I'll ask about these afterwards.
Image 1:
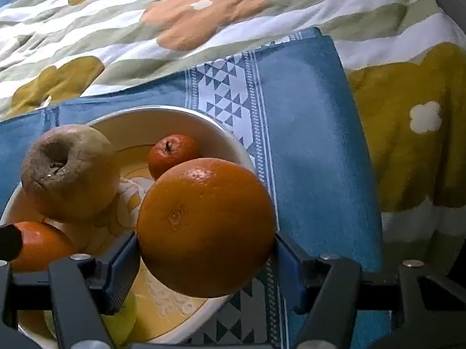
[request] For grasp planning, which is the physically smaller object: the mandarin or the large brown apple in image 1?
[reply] The mandarin
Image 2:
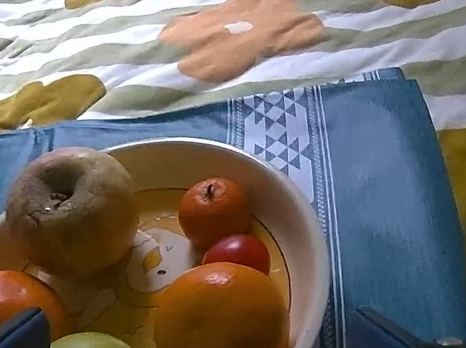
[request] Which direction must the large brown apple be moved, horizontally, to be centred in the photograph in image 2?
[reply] Right
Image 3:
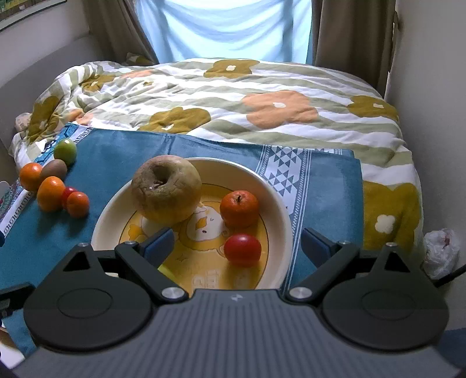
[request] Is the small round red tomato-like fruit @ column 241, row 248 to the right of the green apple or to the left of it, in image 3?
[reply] Right
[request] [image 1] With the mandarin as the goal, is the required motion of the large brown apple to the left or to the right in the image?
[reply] Right
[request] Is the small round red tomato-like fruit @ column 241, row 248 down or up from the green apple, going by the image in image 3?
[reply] Down
